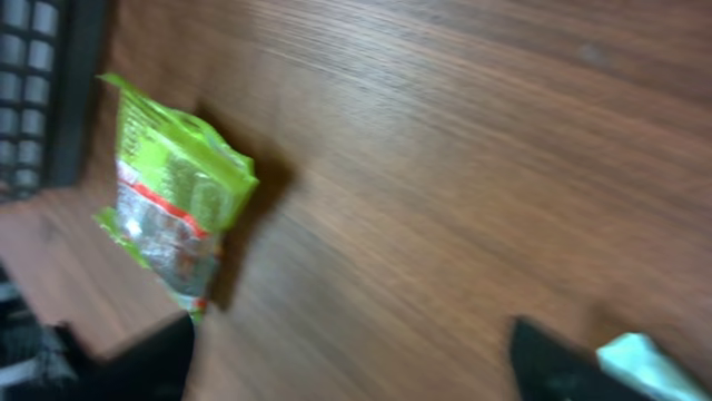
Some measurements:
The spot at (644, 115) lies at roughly 16 centimeters from the camera.
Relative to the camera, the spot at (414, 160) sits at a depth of 22 centimeters.
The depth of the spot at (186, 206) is 27 centimeters.
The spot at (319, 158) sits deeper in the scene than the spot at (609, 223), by 8 centimeters.
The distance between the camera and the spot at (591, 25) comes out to 17 centimeters.
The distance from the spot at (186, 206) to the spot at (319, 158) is 11 centimeters.
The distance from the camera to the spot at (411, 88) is 21 centimeters.
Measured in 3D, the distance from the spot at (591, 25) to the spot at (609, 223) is 9 centimeters.
